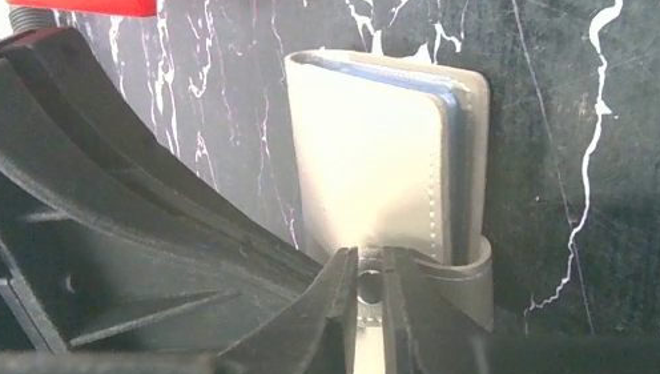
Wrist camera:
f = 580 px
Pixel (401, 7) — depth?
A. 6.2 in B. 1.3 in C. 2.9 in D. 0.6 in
A
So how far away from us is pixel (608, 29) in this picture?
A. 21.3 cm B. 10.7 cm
B
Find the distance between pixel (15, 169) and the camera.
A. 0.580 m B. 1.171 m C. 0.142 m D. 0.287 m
C
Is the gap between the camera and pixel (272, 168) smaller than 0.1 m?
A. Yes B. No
B
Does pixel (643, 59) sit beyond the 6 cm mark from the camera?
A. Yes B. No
A
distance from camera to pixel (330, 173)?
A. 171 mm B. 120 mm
A
